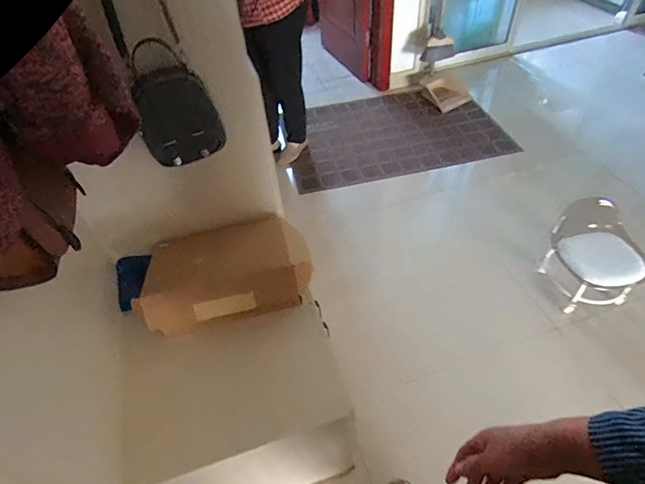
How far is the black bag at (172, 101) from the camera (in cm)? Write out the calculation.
Endpoints: (140, 40), (198, 160)
True size ≈ 26.9 cm
Size in the image = √((198 - 140)² + (160 - 40)²) = 133 px
Focal length ≈ 410 px
Depth = focal length × true size / size in the image = 410 × 26.9 / 133 = 82.9 cm
